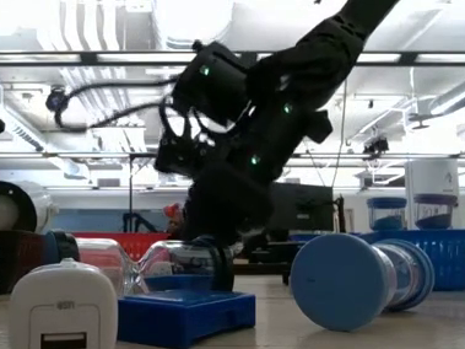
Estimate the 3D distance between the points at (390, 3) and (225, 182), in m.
0.26
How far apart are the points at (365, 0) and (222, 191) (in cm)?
25.7
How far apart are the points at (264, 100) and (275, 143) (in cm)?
4.8
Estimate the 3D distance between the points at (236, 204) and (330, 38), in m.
0.19
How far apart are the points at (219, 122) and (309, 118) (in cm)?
8.6
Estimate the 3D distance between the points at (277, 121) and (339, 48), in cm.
8.3
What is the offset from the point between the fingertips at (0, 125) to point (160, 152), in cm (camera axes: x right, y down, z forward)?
16.2, 3.2, -3.3
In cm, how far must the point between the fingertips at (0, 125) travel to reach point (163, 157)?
17.3
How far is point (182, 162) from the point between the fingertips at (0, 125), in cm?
19.0
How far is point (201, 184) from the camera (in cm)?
29.5
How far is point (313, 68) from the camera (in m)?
0.36
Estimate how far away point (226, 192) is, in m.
0.29
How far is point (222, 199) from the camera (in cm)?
29.4
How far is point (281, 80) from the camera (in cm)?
42.4
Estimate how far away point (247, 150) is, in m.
0.37
